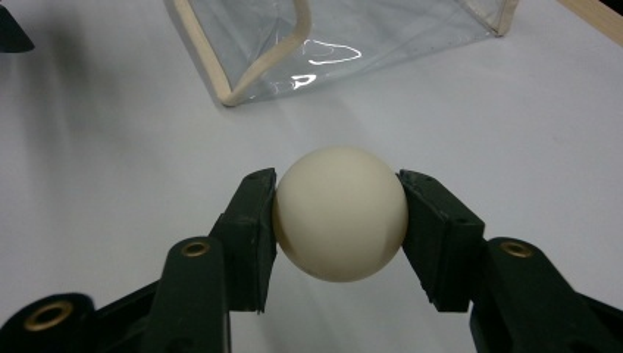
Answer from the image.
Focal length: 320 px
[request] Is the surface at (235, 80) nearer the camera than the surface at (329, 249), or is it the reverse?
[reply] The surface at (329, 249).
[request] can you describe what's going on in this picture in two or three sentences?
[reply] a black two-fingered gripper is holding a smooth off-white ball over a plain pale surface. behind it there's a clear plastic pouch or bag with beige trim. a bit of something dark pokes in at the upper left edge.
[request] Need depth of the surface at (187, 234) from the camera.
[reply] ~16.0 centimeters.
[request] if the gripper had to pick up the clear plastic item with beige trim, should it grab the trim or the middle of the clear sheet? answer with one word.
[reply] trim
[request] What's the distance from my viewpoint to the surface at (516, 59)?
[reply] ~25.6 centimeters.
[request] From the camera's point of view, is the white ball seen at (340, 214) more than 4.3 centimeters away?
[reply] Yes.
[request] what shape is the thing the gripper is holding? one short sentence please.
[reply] it's round, like a sphere.
